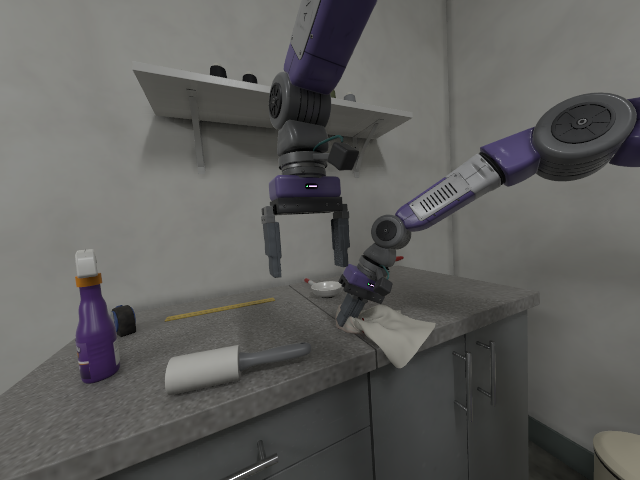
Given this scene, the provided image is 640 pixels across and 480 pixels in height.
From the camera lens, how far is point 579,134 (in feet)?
1.011

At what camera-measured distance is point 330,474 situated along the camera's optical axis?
0.439 m

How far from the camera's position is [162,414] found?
0.313m

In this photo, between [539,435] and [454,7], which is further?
[454,7]

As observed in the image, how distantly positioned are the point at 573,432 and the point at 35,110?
7.373 ft

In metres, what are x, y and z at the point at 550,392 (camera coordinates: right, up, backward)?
(1.038, -0.687, -1.039)

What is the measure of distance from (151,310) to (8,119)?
2.127 ft

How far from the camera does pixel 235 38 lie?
0.861 meters

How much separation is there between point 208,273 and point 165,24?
854 mm

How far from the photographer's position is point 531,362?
1094 mm

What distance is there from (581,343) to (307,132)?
53.82 inches

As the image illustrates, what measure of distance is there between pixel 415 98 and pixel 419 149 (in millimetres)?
267

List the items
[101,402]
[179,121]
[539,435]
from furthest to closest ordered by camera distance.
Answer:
[539,435]
[179,121]
[101,402]

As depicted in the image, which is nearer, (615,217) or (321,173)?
(321,173)

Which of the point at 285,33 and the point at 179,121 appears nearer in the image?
the point at 179,121

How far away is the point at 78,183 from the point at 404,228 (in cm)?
93.7

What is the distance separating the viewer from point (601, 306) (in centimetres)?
87.6

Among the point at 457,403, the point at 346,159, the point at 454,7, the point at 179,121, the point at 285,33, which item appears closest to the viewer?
the point at 346,159

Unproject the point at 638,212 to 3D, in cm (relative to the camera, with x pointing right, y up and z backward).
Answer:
(107.7, 9.3, -78.1)

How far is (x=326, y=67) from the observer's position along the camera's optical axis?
26.4 cm

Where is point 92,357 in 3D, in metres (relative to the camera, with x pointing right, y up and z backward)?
(-0.380, -0.196, -0.386)

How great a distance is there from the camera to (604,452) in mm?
697

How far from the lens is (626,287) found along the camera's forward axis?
81.8cm
